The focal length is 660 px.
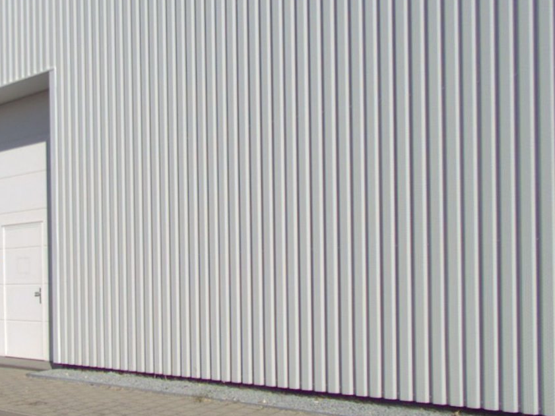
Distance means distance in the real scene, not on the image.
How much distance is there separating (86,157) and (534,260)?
5683 mm

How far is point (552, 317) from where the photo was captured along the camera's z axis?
597cm

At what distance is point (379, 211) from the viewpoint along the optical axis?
267 inches

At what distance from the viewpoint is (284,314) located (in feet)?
23.6

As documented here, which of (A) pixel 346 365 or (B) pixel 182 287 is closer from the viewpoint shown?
(A) pixel 346 365

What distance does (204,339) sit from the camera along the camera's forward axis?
772cm

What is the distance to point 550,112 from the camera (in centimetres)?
612

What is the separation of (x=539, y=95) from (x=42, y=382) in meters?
6.31

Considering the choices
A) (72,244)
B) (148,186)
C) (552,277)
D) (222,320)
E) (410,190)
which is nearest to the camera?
(552,277)

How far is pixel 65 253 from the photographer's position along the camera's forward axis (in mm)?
9038

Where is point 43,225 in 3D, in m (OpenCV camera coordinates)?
(-3.79, 0.25, 10.27)

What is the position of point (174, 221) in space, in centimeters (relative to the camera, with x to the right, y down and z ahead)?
(-126, 15, 804)

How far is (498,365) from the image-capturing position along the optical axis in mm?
6120

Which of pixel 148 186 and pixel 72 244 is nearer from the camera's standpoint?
pixel 148 186

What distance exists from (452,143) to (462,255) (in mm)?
988

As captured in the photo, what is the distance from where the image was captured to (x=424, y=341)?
6.46m

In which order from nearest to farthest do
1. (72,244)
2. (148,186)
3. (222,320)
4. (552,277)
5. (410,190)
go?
1. (552,277)
2. (410,190)
3. (222,320)
4. (148,186)
5. (72,244)

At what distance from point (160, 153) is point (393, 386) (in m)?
3.89

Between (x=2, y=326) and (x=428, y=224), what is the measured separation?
7587 mm

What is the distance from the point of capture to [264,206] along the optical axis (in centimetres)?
747

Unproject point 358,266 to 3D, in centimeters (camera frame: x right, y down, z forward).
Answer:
(78, 58, 687)

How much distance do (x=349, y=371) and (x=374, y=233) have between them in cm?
136

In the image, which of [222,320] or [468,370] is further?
[222,320]
